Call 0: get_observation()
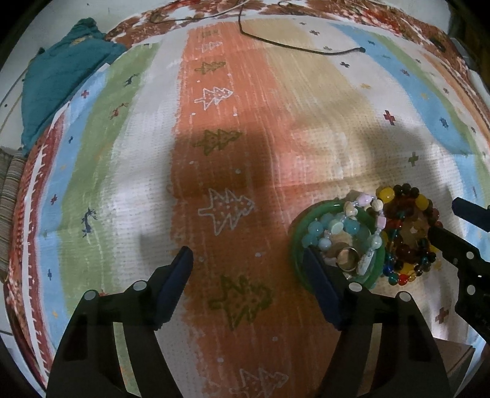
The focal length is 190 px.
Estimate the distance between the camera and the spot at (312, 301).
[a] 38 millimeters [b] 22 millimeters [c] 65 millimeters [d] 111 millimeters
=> d
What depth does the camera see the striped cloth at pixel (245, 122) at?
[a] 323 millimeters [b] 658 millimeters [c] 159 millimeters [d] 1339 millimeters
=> c
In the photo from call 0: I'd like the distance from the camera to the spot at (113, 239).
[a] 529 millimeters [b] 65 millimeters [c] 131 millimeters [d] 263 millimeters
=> c
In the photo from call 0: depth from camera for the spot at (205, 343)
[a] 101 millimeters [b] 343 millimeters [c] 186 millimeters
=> a
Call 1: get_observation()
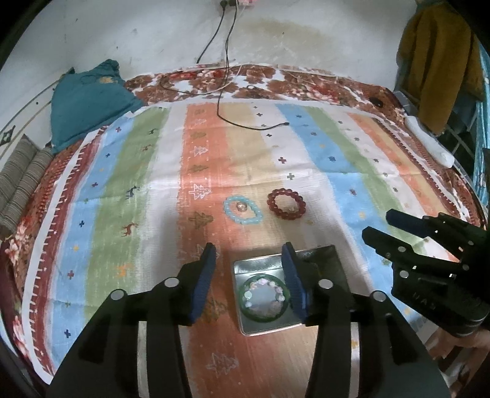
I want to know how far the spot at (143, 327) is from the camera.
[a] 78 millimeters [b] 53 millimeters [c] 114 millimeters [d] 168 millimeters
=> d
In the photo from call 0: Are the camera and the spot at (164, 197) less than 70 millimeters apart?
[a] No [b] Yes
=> a
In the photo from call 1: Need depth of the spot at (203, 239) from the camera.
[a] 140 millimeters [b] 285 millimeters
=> b
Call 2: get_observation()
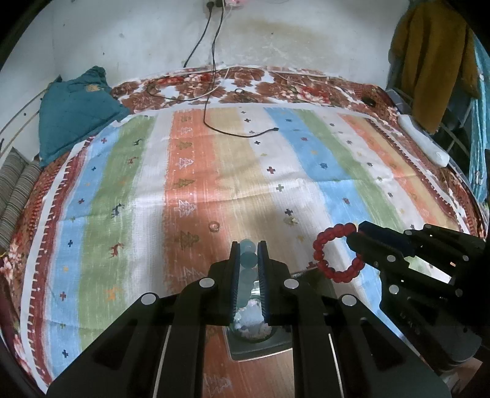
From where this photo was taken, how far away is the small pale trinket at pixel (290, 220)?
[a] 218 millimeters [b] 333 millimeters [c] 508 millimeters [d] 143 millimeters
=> b
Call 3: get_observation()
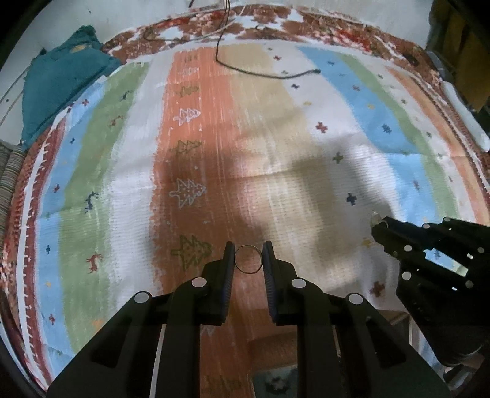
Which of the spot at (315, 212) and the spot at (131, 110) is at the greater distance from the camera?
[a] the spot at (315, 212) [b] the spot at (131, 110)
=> b
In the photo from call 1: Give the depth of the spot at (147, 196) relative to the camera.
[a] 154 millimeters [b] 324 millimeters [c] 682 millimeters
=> b
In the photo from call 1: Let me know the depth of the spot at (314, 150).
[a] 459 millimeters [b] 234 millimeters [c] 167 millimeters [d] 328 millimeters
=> a
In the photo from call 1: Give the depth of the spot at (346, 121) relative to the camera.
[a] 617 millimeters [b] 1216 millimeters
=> a
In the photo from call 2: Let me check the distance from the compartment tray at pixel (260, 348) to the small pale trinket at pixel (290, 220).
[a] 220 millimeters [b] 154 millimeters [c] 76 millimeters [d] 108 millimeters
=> a
